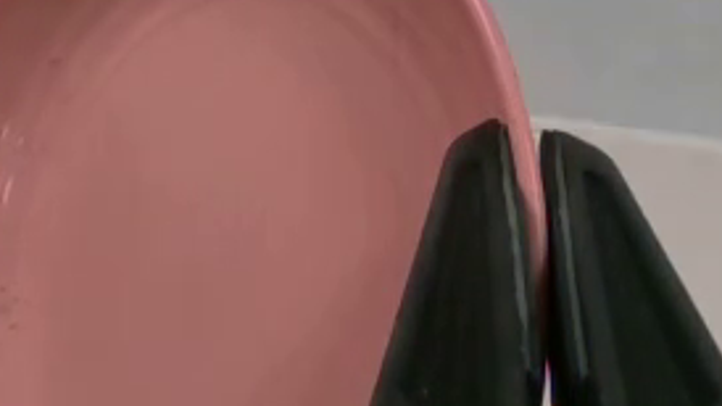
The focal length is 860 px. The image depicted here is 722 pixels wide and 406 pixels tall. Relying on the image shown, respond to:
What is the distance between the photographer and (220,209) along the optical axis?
190 mm

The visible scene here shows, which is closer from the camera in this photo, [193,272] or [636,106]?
[193,272]

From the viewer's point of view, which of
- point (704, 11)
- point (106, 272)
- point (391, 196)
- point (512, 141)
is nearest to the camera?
point (512, 141)

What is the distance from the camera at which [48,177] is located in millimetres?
221

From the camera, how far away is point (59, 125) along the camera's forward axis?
220 millimetres

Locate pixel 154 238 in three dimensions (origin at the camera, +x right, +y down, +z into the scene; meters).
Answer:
(-0.046, 0.008, 0.201)

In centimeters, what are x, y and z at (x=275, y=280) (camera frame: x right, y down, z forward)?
(-1.7, 1.6, 17.8)

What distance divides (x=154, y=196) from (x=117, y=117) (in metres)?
0.02

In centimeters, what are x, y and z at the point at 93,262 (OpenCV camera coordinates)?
(-6.2, 1.4, 21.0)

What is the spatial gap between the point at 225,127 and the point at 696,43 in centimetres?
61.4

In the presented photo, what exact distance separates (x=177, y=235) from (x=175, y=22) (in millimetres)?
49

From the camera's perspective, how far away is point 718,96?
0.72 metres

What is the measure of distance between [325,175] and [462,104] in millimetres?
36

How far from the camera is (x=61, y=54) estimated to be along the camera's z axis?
21.6cm

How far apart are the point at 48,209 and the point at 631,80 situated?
62.5 cm

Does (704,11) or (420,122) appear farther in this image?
(704,11)

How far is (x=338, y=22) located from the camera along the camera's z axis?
17.4 centimetres

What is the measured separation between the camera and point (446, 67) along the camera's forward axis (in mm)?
154

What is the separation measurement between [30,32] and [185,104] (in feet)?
0.15

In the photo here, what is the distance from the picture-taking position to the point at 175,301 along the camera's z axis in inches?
7.66

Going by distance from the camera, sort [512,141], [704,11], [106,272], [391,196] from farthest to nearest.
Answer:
[704,11], [106,272], [391,196], [512,141]

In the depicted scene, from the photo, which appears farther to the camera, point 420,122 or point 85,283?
point 85,283

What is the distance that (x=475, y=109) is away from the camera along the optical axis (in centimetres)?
14.6
